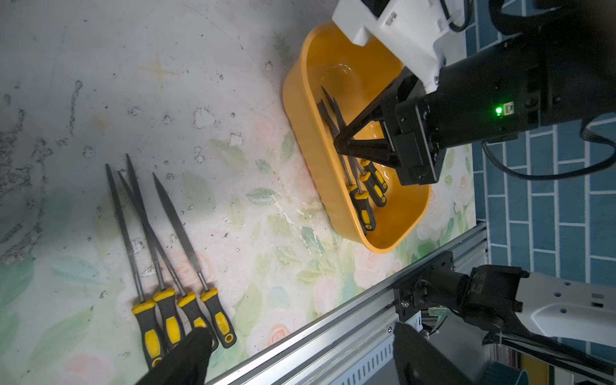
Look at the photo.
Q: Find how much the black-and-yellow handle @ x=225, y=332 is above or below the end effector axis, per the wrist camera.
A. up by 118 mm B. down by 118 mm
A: B
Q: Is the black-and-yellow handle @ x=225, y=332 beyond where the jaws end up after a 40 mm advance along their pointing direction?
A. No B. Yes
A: B
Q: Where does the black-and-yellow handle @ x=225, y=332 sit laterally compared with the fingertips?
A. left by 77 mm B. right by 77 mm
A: A
